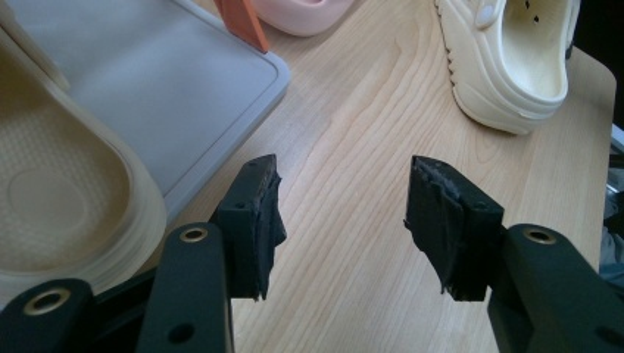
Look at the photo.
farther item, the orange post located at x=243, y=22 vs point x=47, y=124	The orange post located at x=243, y=22.
